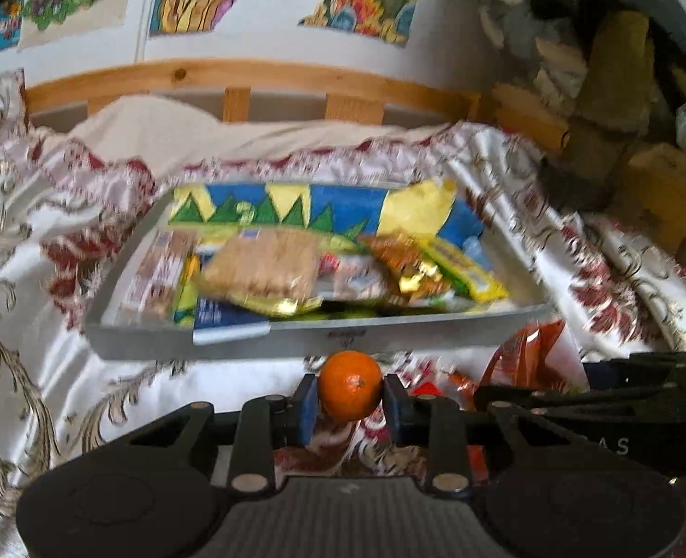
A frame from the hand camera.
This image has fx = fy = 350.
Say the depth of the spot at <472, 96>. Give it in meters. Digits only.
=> 0.649
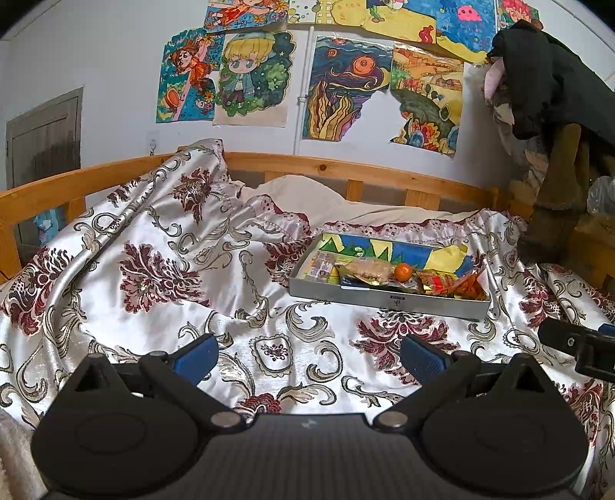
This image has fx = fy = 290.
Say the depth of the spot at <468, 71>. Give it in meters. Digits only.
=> 0.699
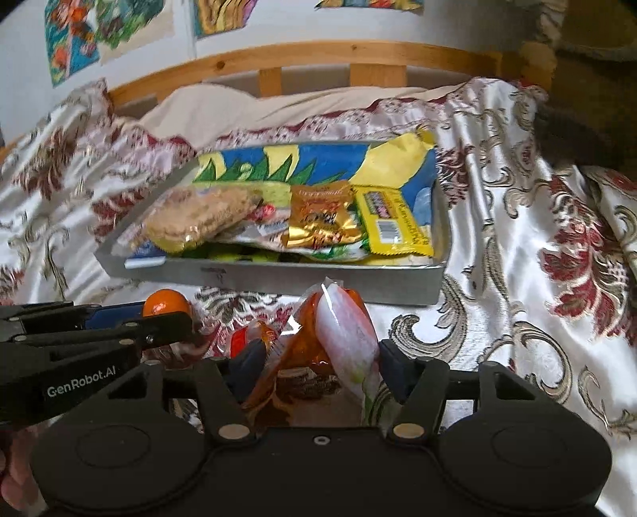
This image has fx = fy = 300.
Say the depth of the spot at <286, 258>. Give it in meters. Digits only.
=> 0.227
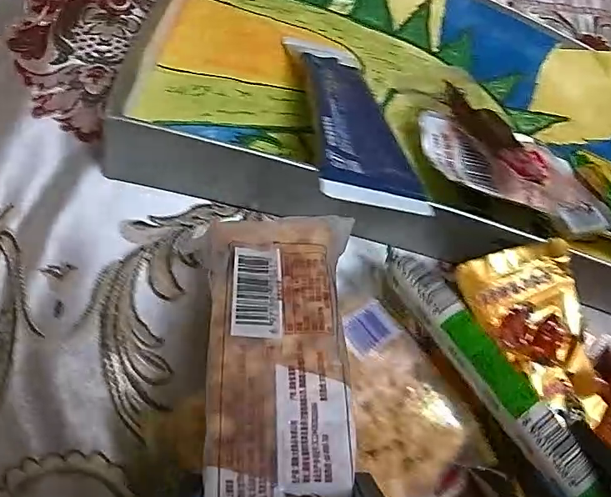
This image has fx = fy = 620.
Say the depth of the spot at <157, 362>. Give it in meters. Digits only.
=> 0.202
